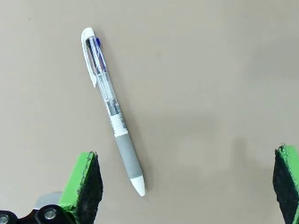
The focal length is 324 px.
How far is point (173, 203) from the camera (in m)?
0.239
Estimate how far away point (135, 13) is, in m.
0.259
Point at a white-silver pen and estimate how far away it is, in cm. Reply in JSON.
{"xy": [112, 110], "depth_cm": 24.6}
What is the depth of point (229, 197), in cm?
23.3
